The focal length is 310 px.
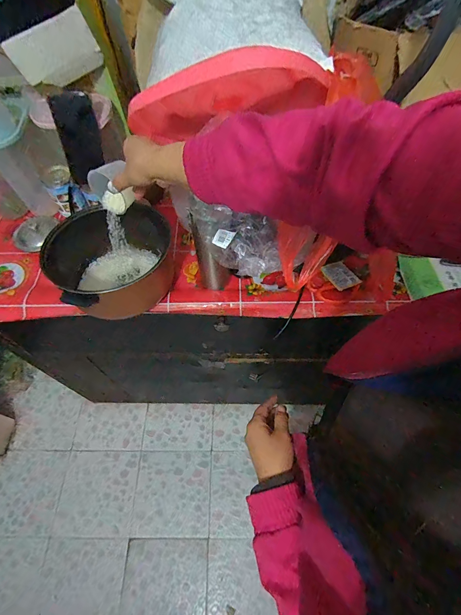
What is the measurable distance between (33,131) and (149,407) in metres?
1.08

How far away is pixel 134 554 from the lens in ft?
3.69

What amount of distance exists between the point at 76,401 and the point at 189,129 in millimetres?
1294

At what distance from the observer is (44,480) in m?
1.28

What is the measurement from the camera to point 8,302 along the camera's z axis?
0.65 metres

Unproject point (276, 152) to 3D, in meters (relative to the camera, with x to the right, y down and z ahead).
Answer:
(0.042, -0.141, 0.284)

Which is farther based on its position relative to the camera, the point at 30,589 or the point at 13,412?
the point at 13,412

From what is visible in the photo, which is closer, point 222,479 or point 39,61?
point 39,61

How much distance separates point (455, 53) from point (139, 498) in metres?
1.53

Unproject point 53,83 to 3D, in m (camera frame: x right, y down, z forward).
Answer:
(-0.315, -0.397, 0.553)

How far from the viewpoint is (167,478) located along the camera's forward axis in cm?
124.6

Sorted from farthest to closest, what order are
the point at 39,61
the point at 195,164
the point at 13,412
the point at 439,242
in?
1. the point at 13,412
2. the point at 39,61
3. the point at 195,164
4. the point at 439,242

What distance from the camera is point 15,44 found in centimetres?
50.0

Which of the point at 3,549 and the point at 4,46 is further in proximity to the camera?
the point at 3,549

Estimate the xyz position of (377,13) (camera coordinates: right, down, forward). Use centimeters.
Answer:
(23.7, -47.3, 50.3)

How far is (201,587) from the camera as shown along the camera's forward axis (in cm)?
107.3

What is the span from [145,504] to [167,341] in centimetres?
77.5

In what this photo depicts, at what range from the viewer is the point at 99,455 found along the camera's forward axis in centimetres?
130.8

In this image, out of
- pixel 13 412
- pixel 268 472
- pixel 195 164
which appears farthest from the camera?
pixel 13 412

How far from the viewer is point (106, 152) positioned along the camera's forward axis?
26.23 inches

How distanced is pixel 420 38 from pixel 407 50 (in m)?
0.02

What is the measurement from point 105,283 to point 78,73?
1.247 ft

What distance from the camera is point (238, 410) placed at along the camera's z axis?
4.405ft
